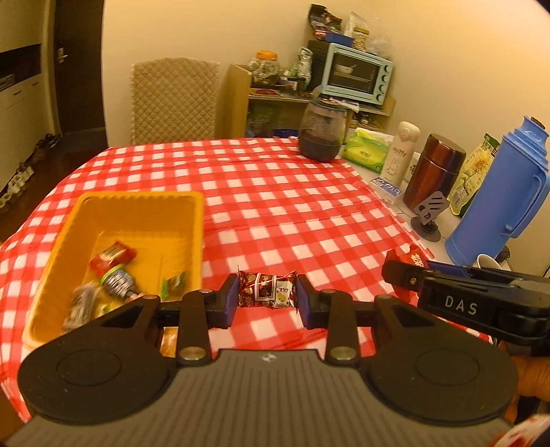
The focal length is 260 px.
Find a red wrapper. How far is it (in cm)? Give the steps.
Pixel: (258, 289)
Edges: (267, 274), (267, 307)
Apparent span = 307 - 274 = 33 px
Physical span ≈ 2.0 cm
Distance from the camera = focal length * physical span / apparent span = 260 * 2.0 / 33 = 15.8 cm
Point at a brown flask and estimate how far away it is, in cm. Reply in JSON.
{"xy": [442, 157], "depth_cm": 48.9}
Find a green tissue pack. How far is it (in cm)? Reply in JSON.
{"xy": [367, 146], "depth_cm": 71.7}
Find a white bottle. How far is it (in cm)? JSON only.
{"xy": [402, 148], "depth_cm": 58.6}
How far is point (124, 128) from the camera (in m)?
1.274
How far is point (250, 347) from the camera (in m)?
0.281
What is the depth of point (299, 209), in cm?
51.2
